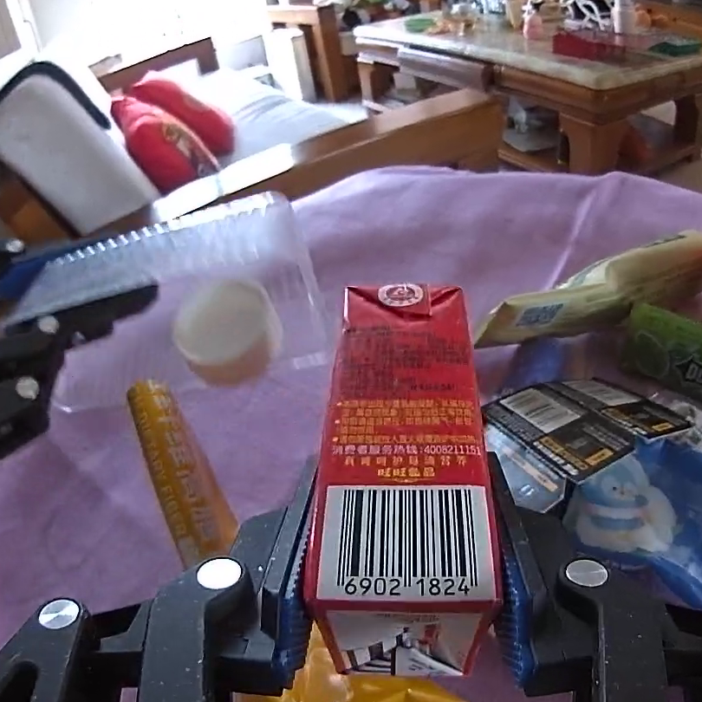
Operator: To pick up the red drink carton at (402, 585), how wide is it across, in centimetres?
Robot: 3 cm
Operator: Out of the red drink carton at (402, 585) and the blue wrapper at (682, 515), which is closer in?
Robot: the red drink carton
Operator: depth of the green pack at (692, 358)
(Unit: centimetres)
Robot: 19 cm
